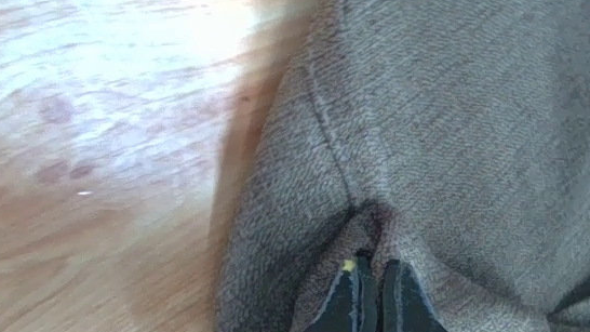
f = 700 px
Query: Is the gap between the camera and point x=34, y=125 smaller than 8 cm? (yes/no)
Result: no
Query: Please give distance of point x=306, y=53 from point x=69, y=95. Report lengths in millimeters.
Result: Roughly 50 mm in a straight line.
